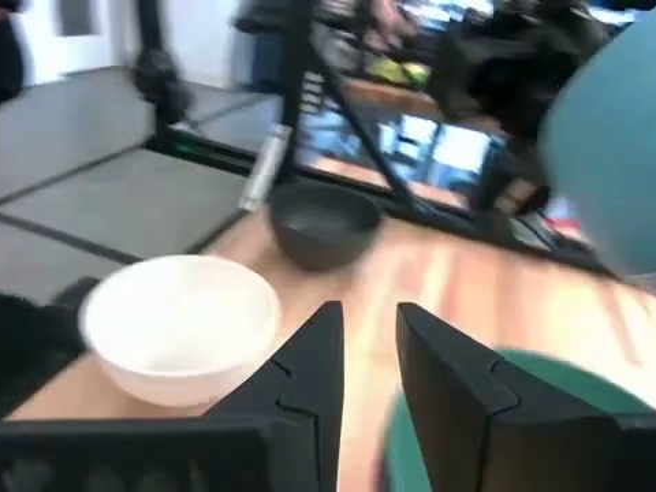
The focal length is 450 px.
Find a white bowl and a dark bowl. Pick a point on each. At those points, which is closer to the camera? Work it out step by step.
White bowl: pixel (181, 315), depth ≈ 41.2 cm
Dark bowl: pixel (327, 219), depth ≈ 61.8 cm
Compare the depths: 41.2 < 61.8
Closer: white bowl
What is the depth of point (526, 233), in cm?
70.6
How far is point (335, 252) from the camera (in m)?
0.512
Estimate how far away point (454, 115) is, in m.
0.248
